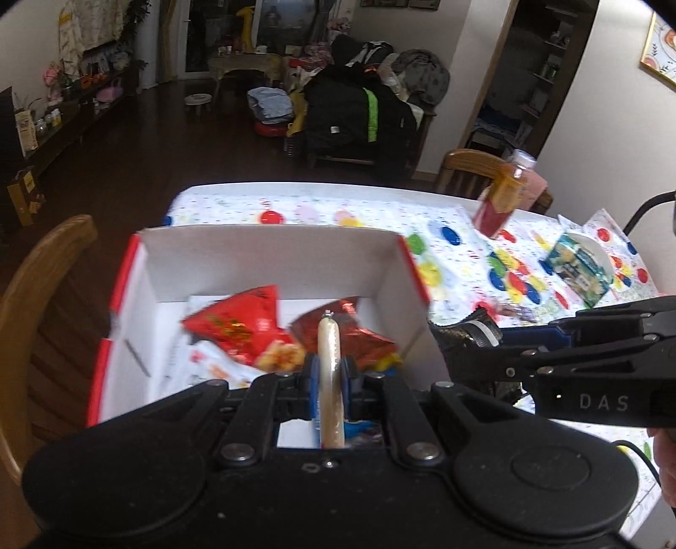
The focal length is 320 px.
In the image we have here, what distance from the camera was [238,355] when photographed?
0.259m

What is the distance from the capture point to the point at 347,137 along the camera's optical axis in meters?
1.767

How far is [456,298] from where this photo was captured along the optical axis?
44.0 cm

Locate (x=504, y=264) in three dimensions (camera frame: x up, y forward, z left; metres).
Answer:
(0.042, 0.525, -0.322)

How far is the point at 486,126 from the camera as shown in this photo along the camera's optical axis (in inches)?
118.13

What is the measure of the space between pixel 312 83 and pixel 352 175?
69.7 centimetres

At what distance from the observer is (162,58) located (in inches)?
120.18

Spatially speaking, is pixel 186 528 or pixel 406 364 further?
pixel 406 364

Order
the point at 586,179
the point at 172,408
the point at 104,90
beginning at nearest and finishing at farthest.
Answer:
the point at 172,408
the point at 586,179
the point at 104,90

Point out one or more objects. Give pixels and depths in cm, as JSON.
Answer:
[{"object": "pale beige sausage stick", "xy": [328, 380], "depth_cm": 13.8}, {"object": "white cardboard box", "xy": [271, 262], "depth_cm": 33.3}]

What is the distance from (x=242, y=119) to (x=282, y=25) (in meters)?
2.315

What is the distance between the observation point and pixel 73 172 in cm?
168.6

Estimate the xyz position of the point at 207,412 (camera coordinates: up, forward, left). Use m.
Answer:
(-0.033, 0.075, 0.033)

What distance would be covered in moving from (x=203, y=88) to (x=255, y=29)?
1273 mm

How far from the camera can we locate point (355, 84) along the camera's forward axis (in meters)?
1.662

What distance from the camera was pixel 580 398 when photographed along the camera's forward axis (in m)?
0.080

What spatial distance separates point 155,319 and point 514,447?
35.9 centimetres

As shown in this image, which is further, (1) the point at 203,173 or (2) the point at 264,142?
(2) the point at 264,142
